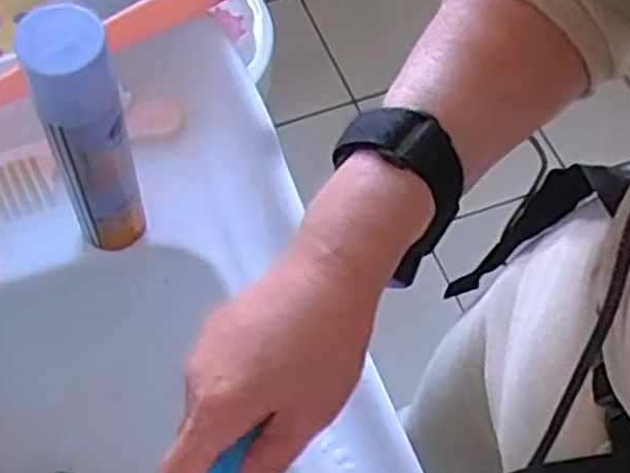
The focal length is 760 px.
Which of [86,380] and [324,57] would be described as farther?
[324,57]

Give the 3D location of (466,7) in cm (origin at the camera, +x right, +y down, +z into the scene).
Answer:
(6.4, -9.9, 34.8)

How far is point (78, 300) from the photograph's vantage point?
0.50 meters

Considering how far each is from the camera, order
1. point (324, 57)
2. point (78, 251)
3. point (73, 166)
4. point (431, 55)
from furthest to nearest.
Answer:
point (324, 57)
point (78, 251)
point (73, 166)
point (431, 55)

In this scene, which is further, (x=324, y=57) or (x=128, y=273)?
(x=324, y=57)

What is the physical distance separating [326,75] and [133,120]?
107.6 cm

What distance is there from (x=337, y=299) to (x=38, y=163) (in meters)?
0.29

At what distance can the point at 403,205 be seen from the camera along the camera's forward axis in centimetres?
32.4

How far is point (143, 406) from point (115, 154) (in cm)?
20.5

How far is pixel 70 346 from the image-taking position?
508 mm

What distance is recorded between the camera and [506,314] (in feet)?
1.68

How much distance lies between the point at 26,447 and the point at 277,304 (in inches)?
11.30

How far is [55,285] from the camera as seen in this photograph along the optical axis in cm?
49.5

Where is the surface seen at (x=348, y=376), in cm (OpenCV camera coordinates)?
(1.4, 5.9, 32.3)

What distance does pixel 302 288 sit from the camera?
31.9 cm

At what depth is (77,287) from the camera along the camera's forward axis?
501mm

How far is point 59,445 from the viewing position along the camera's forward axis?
0.52m

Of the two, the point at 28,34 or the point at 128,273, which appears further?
the point at 128,273

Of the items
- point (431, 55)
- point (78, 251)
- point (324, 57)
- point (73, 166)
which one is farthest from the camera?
point (324, 57)

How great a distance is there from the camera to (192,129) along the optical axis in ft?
1.77

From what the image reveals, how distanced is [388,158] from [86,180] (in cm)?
18.4

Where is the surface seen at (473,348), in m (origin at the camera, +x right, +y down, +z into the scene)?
(0.113, 0.082, 0.566)

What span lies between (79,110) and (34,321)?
0.19m
